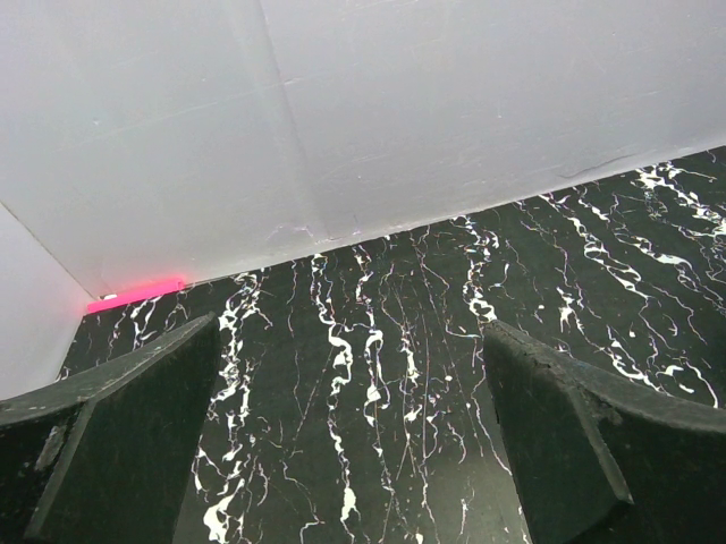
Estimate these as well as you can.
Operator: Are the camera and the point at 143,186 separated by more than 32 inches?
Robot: Nope.
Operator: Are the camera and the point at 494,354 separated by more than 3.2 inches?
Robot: Yep.
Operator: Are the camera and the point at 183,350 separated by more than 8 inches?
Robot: Nope.
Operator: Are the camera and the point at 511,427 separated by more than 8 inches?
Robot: Nope.
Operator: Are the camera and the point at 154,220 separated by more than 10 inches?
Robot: Yep.
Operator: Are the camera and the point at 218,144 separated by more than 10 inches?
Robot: Yep.
